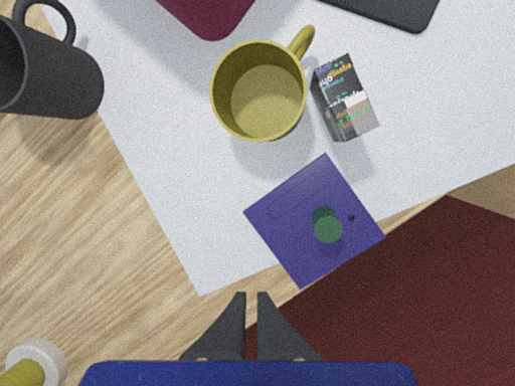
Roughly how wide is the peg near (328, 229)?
3 cm.
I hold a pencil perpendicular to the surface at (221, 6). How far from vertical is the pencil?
90°.
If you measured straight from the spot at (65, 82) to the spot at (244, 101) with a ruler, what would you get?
19 cm.
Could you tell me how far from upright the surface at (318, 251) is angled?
90°.
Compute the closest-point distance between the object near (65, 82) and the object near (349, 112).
25 cm.
